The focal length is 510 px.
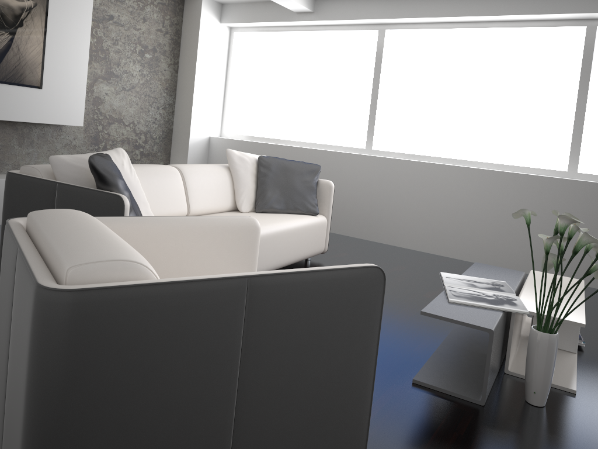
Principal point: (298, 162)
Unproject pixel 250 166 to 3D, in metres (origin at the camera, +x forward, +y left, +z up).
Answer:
(4.10, 0.38, -0.03)

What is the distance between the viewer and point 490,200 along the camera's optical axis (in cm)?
468

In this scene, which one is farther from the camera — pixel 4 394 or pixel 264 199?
pixel 264 199

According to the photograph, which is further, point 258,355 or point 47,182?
point 47,182

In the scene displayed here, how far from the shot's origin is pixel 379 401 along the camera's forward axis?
6.62 ft

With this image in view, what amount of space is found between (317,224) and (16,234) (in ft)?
9.18

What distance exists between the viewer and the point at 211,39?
6229 mm

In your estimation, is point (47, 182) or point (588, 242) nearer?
point (588, 242)

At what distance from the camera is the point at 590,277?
14.0ft

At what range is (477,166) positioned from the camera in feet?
16.2

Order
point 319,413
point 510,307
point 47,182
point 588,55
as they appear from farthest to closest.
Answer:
point 588,55 > point 47,182 > point 510,307 > point 319,413

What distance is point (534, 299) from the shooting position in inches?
101

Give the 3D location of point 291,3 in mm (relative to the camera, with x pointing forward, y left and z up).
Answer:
(5382, 76, 1662)

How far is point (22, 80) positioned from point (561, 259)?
165 inches

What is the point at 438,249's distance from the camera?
16.2ft

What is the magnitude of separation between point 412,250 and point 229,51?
337cm

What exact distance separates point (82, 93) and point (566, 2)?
438 centimetres

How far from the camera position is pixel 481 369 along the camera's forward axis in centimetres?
238

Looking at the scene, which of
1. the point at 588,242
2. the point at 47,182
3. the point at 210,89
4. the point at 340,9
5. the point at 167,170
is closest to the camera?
the point at 588,242

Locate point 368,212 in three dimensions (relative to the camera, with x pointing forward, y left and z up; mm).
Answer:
(5299, -713, -512)

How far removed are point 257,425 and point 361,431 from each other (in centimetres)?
38

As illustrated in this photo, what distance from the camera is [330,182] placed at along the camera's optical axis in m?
4.20

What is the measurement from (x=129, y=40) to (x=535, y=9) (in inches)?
159
